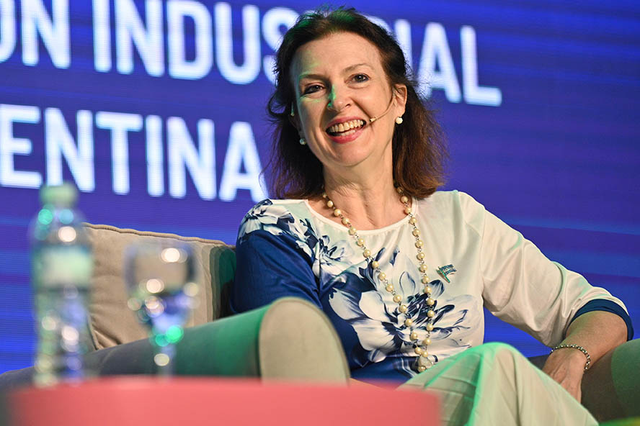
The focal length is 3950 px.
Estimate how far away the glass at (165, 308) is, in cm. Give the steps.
Endpoints: (160, 240), (160, 376)
Physical span ~ 14.3 cm
Apparent span = 376 - 240 = 136 px
Depth = focal length * physical span / apparent span = 3950 * 14.3 / 136 = 415.3 cm
